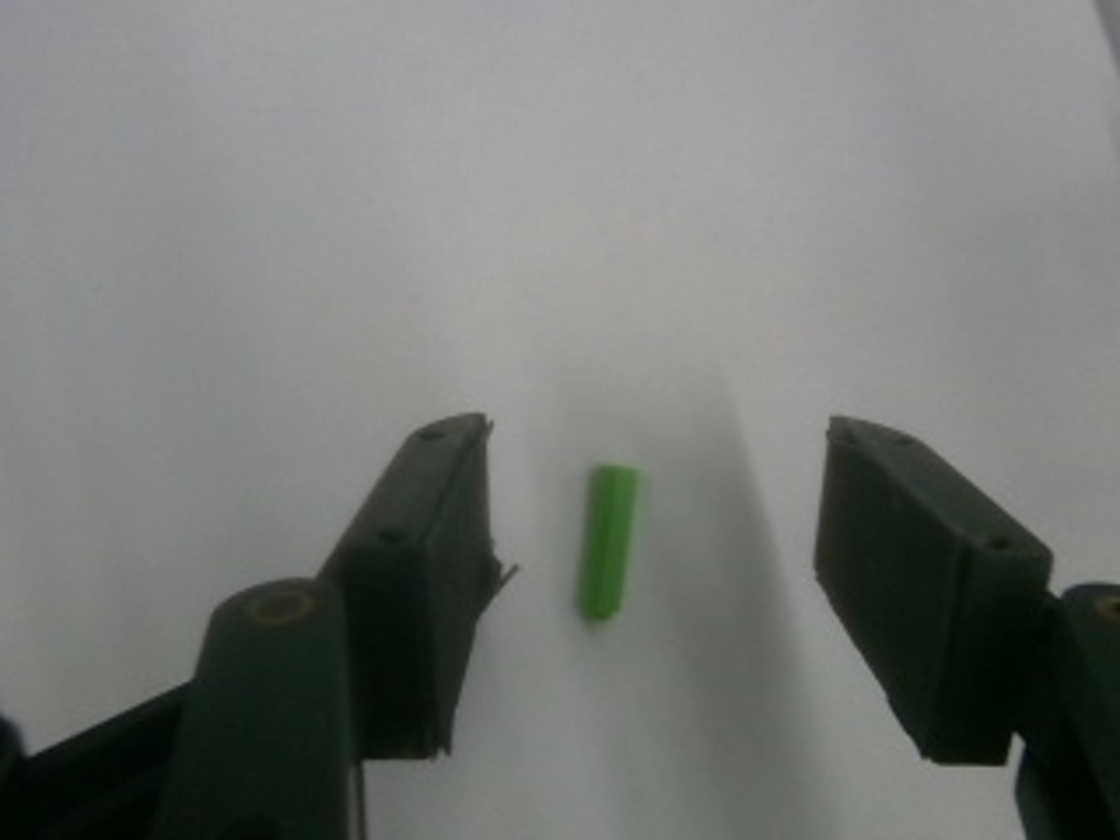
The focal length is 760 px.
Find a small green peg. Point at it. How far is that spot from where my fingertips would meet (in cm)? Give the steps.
Where the fingertips would meet: pixel (646, 464), depth ~ 11.2 cm
Small green peg: pixel (607, 540), depth ~ 12.8 cm
Ahead = object depth - fingertip depth = 12.8 - 11.2 = 1.6 cm
Right of the fingertips ~ -0.5 cm
Down from the fingertips ~ 1.4 cm
Straight-line distance = sqrt(ahead**2 + right**2 + down**2) = sqrt(1.6**2 + (-0.5)**2 + 1.4**2) = 2.2 cm
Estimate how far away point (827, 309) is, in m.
0.13
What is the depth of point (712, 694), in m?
0.13
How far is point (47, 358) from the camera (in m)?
0.13
